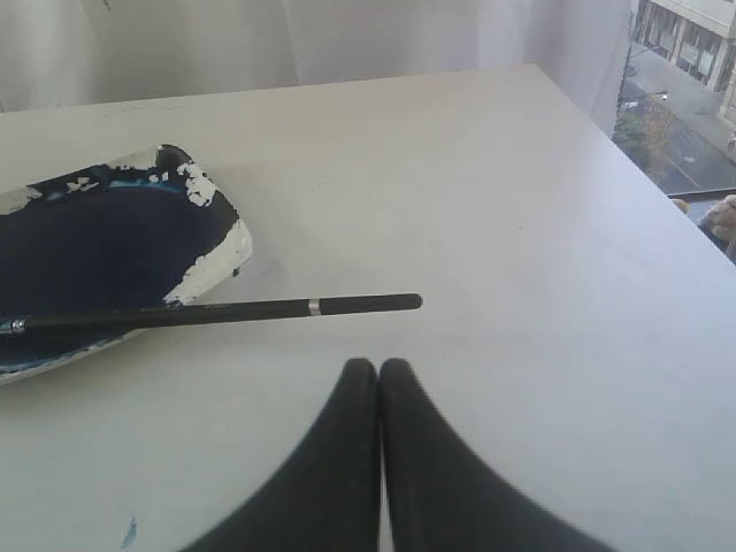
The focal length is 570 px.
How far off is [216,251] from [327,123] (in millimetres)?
248

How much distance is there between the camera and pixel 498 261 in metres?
0.401

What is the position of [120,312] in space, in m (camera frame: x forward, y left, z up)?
(0.337, 0.146, -0.036)

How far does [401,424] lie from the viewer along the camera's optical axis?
89 mm

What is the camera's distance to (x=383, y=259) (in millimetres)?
411

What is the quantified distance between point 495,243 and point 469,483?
0.357 m

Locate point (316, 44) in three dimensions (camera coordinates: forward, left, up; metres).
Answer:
(0.756, 0.067, 0.276)

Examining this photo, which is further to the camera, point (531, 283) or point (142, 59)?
point (142, 59)

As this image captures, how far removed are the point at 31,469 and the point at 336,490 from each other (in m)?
0.286

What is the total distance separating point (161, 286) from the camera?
394 millimetres

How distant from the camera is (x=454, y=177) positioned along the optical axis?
1.637 feet

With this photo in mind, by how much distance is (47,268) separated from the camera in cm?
42.1

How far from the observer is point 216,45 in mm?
745

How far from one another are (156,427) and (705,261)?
0.362 metres

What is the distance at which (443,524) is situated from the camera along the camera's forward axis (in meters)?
0.063

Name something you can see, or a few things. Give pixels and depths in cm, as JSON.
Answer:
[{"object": "dish", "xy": [213, 261], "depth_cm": 40.2}]

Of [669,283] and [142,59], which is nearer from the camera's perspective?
[669,283]

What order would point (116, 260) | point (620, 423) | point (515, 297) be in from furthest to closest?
point (116, 260) > point (515, 297) > point (620, 423)
